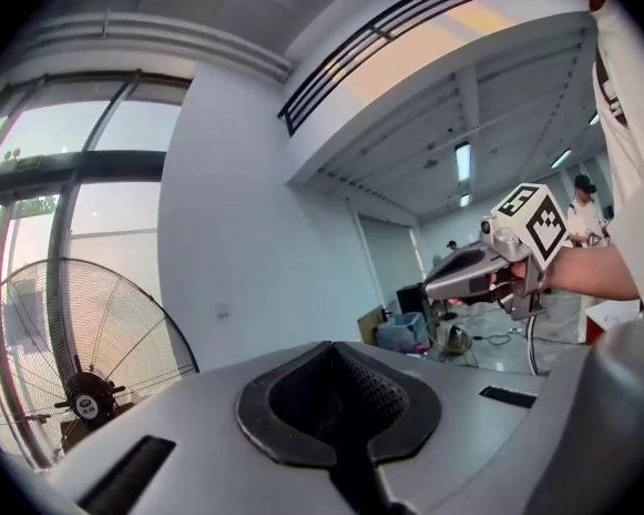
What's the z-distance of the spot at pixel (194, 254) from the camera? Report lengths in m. 1.0 m
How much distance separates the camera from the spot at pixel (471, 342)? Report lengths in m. 1.9 m
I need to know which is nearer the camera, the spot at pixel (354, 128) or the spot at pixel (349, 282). The spot at pixel (354, 128)
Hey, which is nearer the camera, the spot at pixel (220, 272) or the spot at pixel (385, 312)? The spot at pixel (220, 272)
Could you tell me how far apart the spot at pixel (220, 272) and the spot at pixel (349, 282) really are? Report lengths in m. 1.4 m
